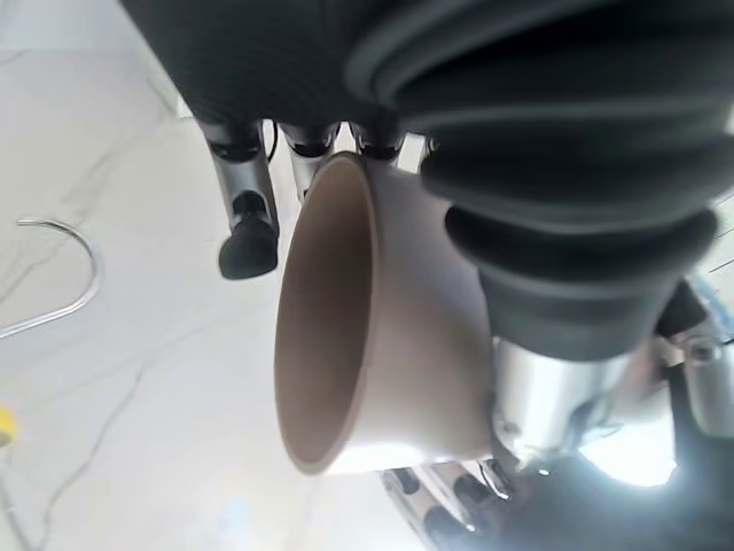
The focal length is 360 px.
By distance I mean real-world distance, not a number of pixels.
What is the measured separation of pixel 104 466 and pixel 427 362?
0.759 meters

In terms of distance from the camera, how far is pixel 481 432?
101 mm

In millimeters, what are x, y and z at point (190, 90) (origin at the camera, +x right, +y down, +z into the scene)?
(-37, -42, 72)

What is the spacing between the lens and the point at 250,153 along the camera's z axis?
0.114 meters

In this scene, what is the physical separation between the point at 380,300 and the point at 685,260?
56 mm

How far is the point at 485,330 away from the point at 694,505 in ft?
0.269

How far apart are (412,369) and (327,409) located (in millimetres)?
66

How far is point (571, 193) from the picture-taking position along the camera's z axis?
46 mm

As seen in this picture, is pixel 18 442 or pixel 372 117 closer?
pixel 372 117

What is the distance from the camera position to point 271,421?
2.510 ft

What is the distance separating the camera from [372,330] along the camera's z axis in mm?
85

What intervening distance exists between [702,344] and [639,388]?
27mm

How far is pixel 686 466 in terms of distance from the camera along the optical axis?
108 millimetres

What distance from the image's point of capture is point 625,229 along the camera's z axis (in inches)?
2.00

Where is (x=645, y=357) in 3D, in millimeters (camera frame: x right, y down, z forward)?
(90, 20, 118)

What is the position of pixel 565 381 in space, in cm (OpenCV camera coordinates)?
(3.9, 1.7, 7.2)

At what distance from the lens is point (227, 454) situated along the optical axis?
703mm

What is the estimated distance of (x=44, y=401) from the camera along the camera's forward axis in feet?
2.039

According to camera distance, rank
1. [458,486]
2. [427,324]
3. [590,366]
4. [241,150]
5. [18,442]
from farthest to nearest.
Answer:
[18,442] > [458,486] > [241,150] > [427,324] > [590,366]

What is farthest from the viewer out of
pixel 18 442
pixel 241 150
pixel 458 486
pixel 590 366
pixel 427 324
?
pixel 18 442

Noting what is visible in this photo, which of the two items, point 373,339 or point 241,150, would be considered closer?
point 373,339

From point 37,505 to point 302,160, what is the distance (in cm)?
76.2

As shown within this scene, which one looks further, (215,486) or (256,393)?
(256,393)
